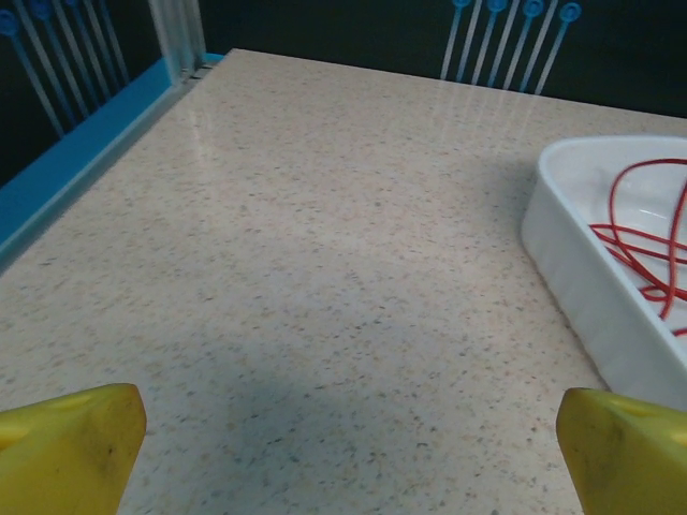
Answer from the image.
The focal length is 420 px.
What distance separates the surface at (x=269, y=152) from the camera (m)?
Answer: 0.37
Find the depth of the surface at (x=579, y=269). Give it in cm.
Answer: 23
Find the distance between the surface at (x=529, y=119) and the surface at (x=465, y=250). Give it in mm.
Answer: 224
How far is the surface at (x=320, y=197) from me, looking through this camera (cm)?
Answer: 33
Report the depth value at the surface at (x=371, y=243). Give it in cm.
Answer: 30
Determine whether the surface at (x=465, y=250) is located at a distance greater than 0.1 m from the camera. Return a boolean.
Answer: True
